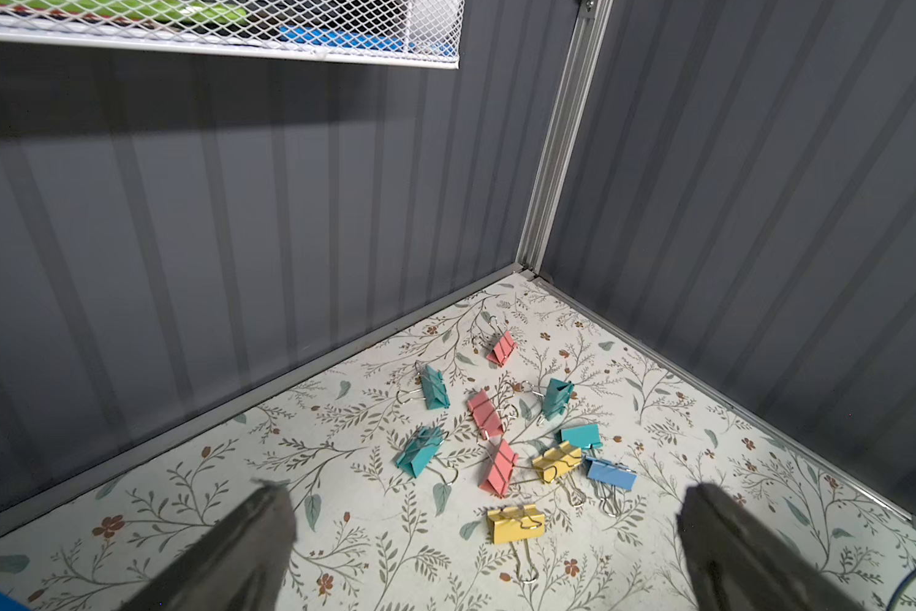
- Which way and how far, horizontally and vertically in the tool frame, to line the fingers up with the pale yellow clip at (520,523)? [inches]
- Right by 1.5 in; down by 11.1 in.
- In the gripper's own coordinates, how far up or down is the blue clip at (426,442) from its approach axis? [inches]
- Down by 9.9 in.
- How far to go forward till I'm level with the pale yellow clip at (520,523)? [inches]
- 7.1 in.
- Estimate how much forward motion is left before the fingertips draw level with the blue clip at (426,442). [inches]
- 9.6 in.
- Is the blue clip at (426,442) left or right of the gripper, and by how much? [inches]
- Left by 2.2 in.
